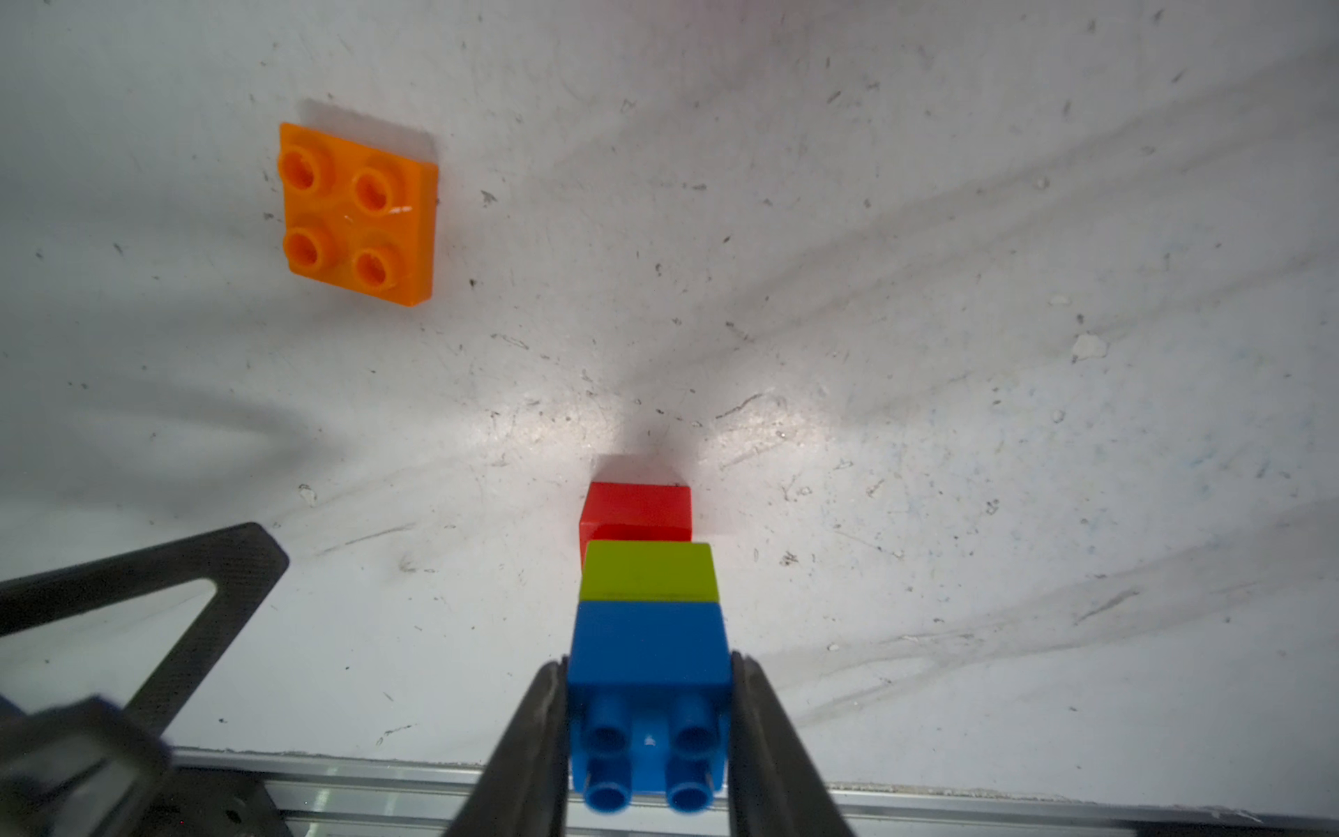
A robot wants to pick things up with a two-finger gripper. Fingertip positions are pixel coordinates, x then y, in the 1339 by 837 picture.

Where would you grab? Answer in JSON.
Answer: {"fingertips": [[255, 186], [475, 250]]}

